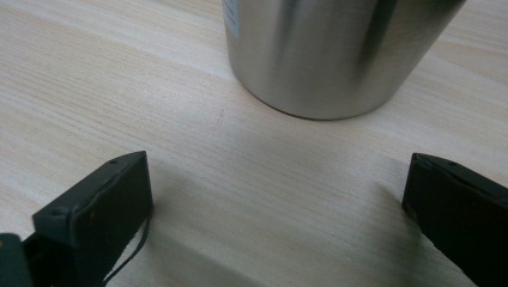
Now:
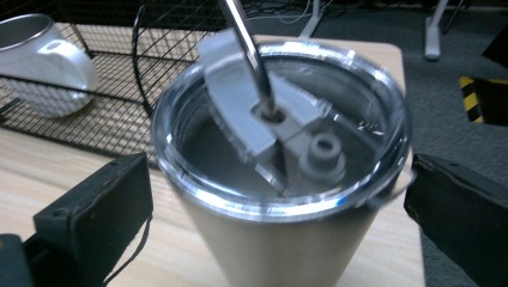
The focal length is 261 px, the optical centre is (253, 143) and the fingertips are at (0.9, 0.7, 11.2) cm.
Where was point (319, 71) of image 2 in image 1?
out of view
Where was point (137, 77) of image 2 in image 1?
out of view
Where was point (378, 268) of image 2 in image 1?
[468, 76]
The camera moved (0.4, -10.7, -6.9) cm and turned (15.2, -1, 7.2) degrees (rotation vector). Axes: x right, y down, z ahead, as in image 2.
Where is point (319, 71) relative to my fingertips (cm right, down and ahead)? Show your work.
Match in image 1: out of view, so can't triangulate
Depth by eye ≈ 11.8 cm
Right of the camera = (x - centre x) × depth / focal length = (319 - 253) × 11.8 / 261 = 3.0 cm
Down from the camera = (y - centre y) × depth / focal length = (71 - 143) × 11.8 / 261 = -3.3 cm
From the fingertips = (right, down, depth) - fingertips = (3.0, -3.3, 11.8) - (0.9, 0.7, 11.2) = (2.1, -4.0, 0.6) cm
Between the fingers? no
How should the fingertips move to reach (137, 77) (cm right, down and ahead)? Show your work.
Match in image 1: out of view, so can't triangulate
Depth by eye ≈ 19.3 cm
Right of the camera = (x - centre x) × depth / focal length = (137 - 253) × 19.3 / 261 = -8.6 cm
Down from the camera = (y - centre y) × depth / focal length = (77 - 143) × 19.3 / 261 = -4.9 cm
From the fingertips = (right, down, depth) - fingertips = (-8.6, -4.9, 19.3) - (0.9, 0.7, 11.2) = (-9.5, -5.6, 8.1) cm
Between the fingers? no
